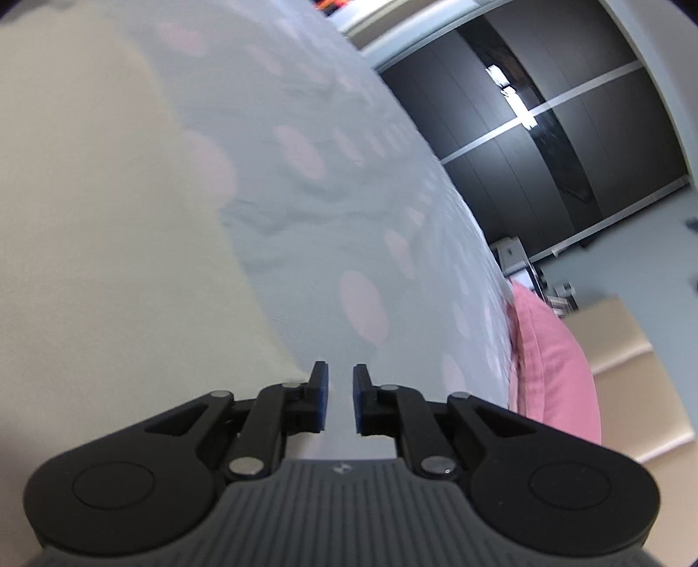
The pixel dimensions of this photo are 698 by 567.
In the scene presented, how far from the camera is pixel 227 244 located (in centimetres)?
19.0

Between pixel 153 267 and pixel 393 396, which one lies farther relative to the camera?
pixel 153 267

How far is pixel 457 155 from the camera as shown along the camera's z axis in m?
2.010

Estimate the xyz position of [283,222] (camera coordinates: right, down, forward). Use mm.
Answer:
(-48, -55, 244)

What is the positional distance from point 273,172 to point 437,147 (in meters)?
2.107

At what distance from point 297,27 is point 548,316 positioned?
106.3 centimetres

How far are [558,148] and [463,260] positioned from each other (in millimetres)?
1780

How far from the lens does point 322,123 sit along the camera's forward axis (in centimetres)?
39.4

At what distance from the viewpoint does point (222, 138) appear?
221 mm

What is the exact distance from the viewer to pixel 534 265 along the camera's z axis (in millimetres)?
2135

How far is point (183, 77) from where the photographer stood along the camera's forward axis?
0.203 meters

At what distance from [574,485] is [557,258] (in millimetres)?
2589

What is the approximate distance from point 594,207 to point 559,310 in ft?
3.190

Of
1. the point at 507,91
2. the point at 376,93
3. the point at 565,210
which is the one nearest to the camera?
the point at 376,93

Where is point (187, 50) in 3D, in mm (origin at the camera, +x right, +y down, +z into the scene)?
(-151, -231, 218)

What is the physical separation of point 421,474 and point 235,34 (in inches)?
18.73

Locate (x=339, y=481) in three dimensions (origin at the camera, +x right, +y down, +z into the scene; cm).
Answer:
(-0.1, 3.4, 5.2)

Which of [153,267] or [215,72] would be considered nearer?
[153,267]

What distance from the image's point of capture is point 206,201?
7.38 inches

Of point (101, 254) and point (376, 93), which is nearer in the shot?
point (101, 254)

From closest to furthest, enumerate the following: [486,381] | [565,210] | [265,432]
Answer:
[265,432] → [486,381] → [565,210]

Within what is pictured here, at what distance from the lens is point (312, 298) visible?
237 mm

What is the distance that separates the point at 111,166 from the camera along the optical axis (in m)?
0.135
